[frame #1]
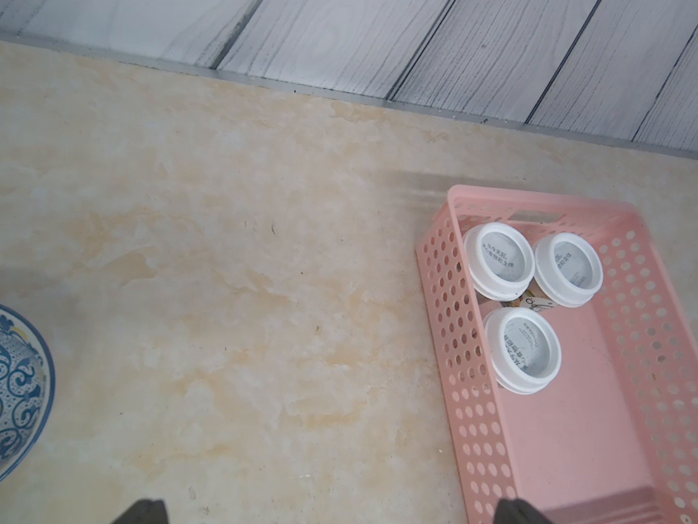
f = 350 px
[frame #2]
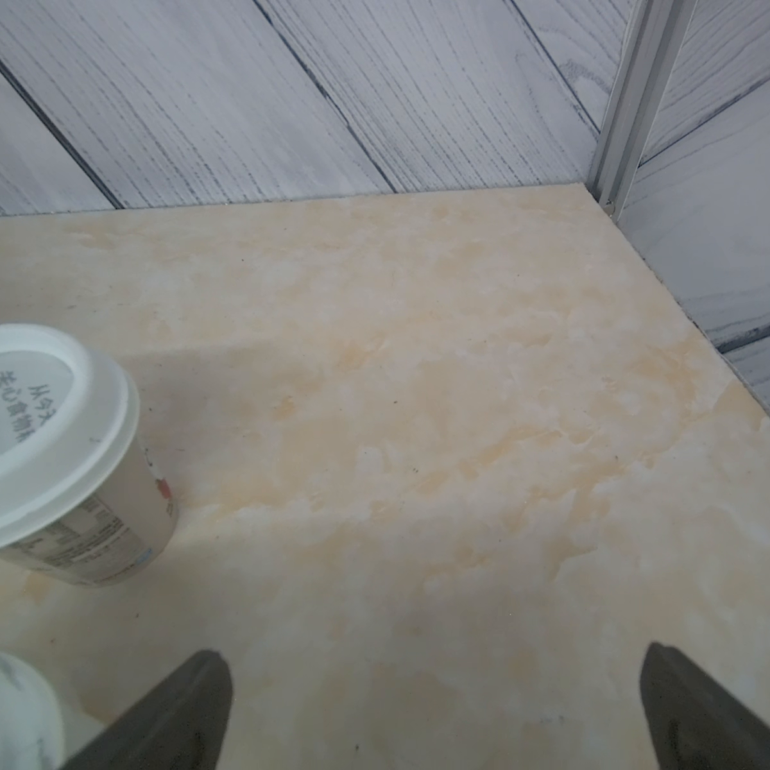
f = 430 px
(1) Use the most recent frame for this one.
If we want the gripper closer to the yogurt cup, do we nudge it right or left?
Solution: left
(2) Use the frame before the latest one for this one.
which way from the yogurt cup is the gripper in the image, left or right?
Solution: left
